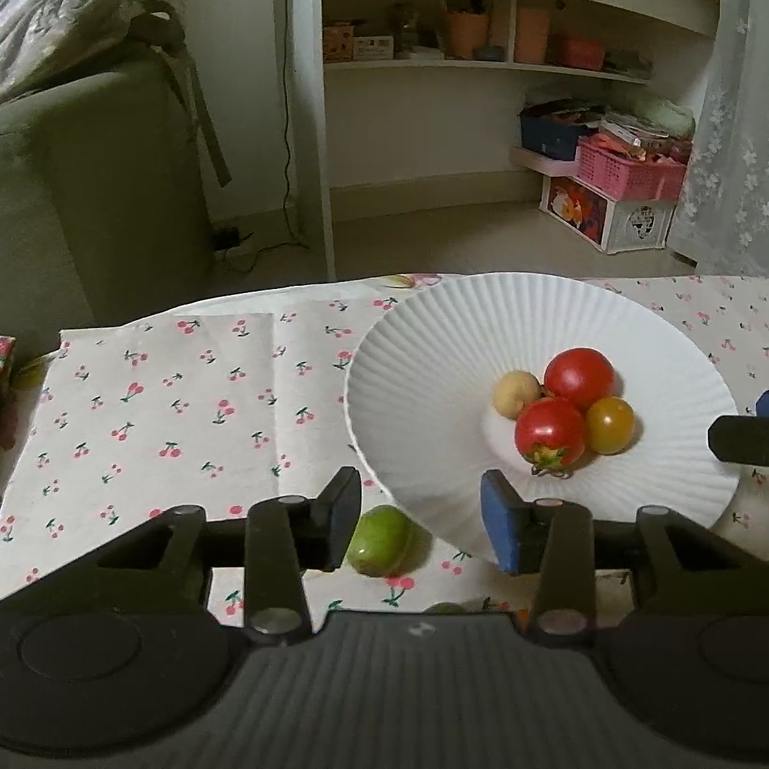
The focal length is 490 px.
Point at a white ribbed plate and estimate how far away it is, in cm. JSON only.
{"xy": [426, 430], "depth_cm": 24.1}
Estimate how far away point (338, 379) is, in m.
0.296
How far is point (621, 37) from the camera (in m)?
1.054
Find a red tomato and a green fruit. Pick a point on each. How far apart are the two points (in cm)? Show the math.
Red tomato: pixel (581, 374), depth ≈ 25.1 cm
Green fruit: pixel (382, 536), depth ≈ 19.7 cm
Difference in the image plane ≈ 12.3 cm
Depth difference = 25.1 - 19.7 = 5.4 cm
Total distance = √(difference in the image plane² + depth difference²) = √(12.3² + 5.4²) = 13.4 cm
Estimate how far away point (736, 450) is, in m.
0.156
